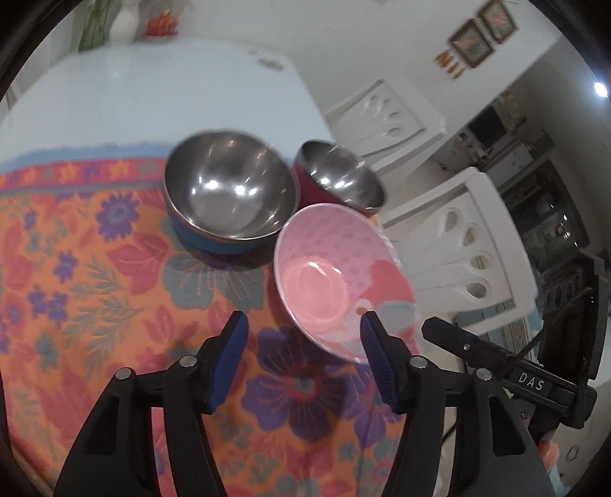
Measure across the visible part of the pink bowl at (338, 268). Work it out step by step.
True span: about 12.3 cm
Edges: (288, 312), (400, 263)
Span in the image = sqrt((400 - 288)^2 + (312 - 263)^2) = 122 px
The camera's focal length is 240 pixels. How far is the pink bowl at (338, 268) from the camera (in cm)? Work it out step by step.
Distance from the camera = focal length * true span / span in the image = 240 * 12.3 / 122 = 24.2 cm
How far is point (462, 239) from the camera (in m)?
0.455
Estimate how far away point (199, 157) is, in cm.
18.5
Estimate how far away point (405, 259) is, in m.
0.549
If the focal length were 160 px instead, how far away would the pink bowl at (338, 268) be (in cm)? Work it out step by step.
Distance from the camera = focal length * true span / span in the image = 160 * 12.3 / 122 = 16.1 cm
